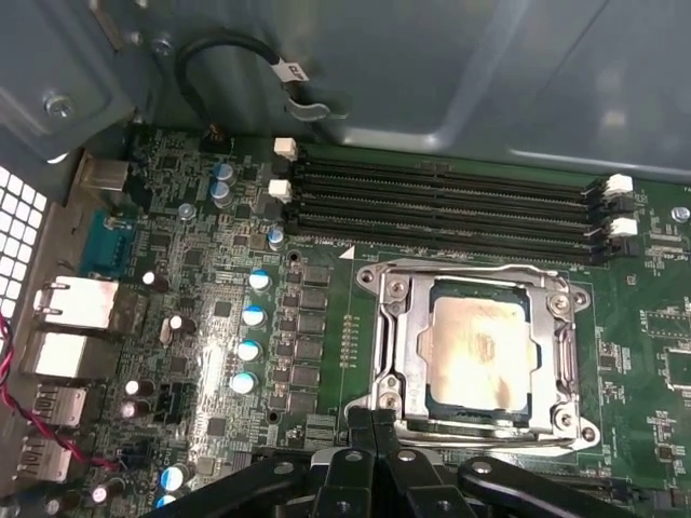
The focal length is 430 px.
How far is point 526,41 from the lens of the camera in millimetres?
138

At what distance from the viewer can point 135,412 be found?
0.507ft

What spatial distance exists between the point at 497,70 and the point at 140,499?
0.666 feet

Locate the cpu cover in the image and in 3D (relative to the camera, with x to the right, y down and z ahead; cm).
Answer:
(405, 345), at (2.5, 3.3, 17.2)

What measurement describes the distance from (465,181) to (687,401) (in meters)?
0.13

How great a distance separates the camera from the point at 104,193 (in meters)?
0.17

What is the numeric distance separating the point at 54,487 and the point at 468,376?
15.6 centimetres

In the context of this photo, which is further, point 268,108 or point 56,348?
point 268,108

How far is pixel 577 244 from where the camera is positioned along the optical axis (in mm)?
193

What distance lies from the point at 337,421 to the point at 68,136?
0.14 metres

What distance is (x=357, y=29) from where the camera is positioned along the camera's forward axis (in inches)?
5.66

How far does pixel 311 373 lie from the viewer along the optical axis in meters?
0.17

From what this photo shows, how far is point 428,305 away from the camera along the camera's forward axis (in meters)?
0.18

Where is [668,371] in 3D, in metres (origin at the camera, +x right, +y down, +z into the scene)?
(0.139, 0.046, 0.180)

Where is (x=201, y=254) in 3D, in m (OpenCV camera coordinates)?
(-0.061, -0.004, 0.184)

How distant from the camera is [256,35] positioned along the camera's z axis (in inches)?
5.85

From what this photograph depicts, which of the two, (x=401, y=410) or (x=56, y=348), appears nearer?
(x=56, y=348)

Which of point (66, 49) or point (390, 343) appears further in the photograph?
point (390, 343)
